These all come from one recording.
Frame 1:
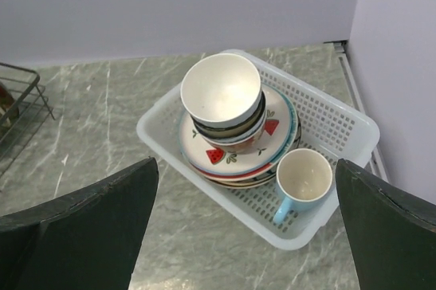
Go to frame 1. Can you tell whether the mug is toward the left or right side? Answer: right
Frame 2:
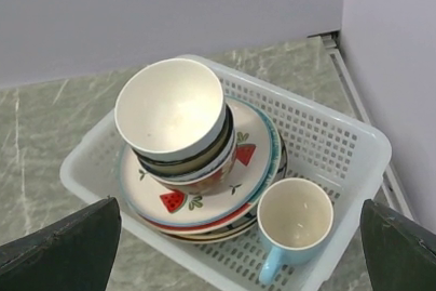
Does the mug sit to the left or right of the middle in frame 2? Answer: right
